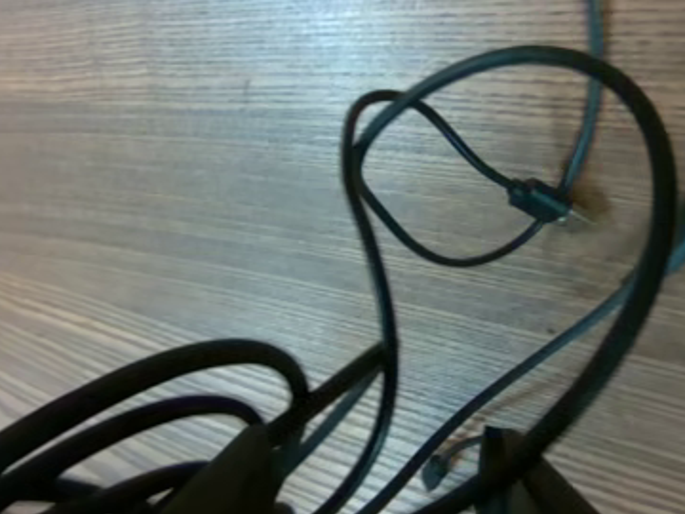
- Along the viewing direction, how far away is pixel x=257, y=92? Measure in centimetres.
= 27.7
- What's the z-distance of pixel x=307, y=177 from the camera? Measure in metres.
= 0.275
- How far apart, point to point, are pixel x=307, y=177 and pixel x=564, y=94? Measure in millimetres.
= 117
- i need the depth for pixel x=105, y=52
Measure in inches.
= 12.7
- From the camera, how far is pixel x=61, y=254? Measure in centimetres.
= 39.5
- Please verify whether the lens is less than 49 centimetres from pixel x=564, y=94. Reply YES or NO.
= YES
